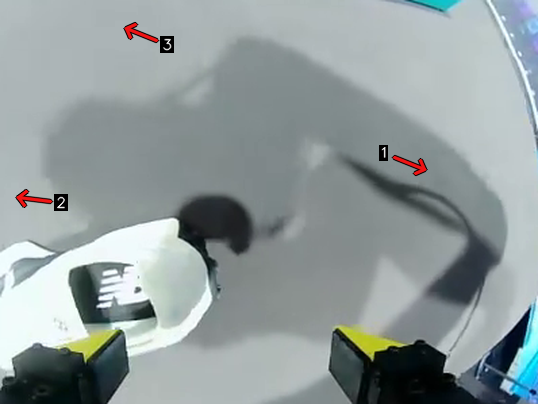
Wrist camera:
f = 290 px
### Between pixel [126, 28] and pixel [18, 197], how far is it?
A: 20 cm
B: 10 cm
A

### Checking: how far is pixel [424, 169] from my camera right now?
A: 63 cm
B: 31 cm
B

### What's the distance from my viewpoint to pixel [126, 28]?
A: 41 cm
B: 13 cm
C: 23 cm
C

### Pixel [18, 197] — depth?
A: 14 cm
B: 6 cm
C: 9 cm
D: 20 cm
D

